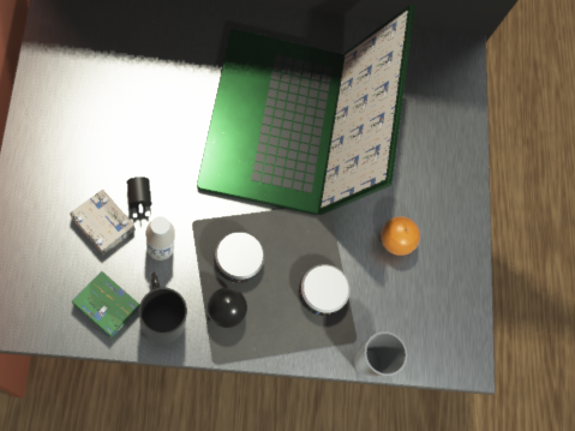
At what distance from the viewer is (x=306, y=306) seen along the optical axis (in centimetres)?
128.1

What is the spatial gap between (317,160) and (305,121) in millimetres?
78

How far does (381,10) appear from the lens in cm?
148.6

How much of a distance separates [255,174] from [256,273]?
18.8 centimetres

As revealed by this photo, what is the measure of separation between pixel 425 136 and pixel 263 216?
1.183 ft

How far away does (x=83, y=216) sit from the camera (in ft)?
4.128

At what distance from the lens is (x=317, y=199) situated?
135.2 cm

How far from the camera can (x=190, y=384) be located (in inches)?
77.83

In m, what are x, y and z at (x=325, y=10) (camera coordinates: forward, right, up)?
(1.497, 0.076, 0.406)

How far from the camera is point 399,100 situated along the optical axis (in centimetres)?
122.4

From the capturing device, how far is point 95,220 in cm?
125.9

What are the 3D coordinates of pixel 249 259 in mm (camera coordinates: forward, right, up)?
(1271, -65, -75)

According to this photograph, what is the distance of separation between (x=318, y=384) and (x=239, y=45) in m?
1.003

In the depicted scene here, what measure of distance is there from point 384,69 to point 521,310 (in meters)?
1.165

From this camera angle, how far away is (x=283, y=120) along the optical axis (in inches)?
54.78

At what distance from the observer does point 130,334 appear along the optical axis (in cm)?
123.6

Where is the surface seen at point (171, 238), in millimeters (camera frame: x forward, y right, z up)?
(1206, -187, -37)

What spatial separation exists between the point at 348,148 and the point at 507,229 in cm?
111.7
